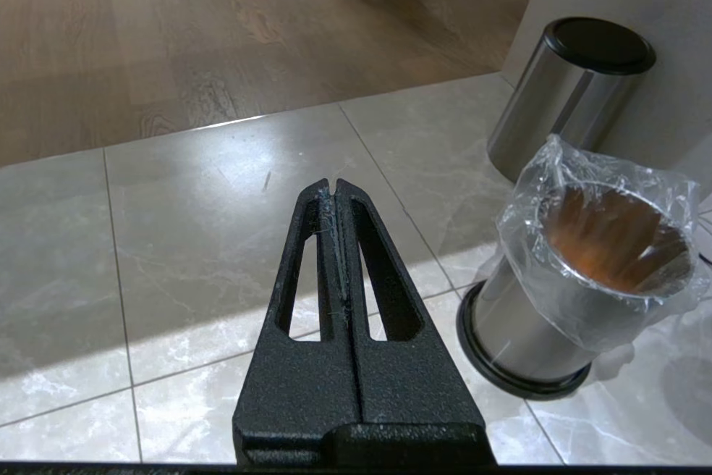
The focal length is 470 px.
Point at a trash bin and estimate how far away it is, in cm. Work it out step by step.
Pixel: (592, 57)
Edge pixels: (524, 72), (606, 129)
Size in pixels = sqrt((606 - 524)**2 + (129 - 72)**2) = 100 px
Real size ~ 20.2 cm
Distance from the camera = focal length * real size / size in pixels = 470 * 20.2 / 100 = 94.9 cm
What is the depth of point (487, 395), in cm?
77.9
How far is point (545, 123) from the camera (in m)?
0.974
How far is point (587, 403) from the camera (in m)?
0.771
